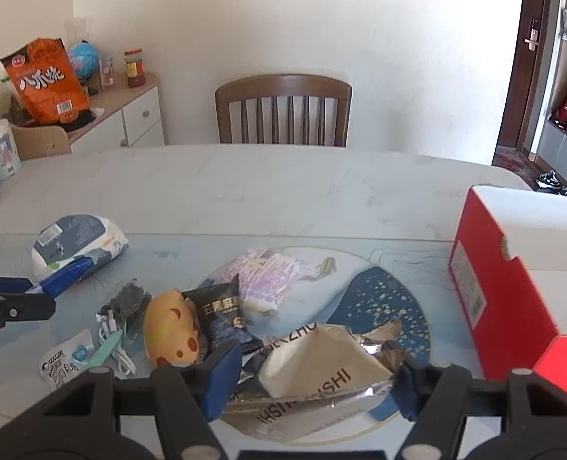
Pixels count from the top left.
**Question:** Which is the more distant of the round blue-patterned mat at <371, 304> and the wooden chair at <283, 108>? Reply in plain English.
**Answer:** The wooden chair is further away.

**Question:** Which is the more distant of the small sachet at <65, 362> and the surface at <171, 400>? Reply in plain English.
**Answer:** The small sachet at <65, 362> is further away.

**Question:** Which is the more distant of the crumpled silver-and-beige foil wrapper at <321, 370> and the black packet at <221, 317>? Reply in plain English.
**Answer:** The black packet is further away.

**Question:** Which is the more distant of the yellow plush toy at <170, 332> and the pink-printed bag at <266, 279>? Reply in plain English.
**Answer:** The pink-printed bag is further away.

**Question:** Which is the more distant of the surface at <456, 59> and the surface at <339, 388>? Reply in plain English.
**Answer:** The surface at <456, 59> is further away.

